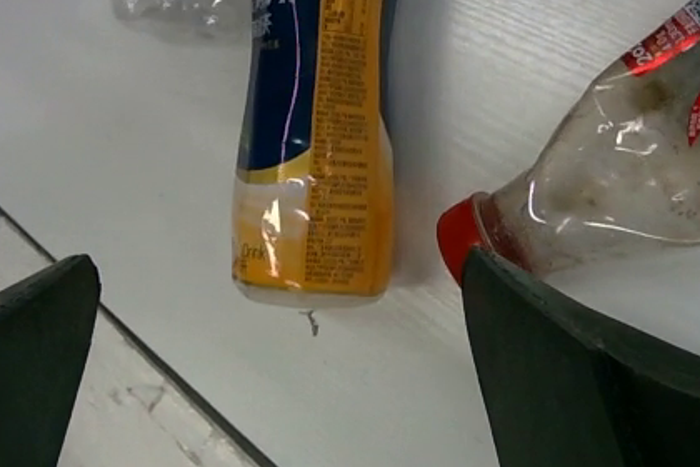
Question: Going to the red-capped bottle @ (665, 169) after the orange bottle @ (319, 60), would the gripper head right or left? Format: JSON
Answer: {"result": "right"}

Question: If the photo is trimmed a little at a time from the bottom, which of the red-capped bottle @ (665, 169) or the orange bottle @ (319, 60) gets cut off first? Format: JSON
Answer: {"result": "the red-capped bottle"}

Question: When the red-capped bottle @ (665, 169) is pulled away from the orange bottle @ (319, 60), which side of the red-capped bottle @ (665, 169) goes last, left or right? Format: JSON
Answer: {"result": "left"}

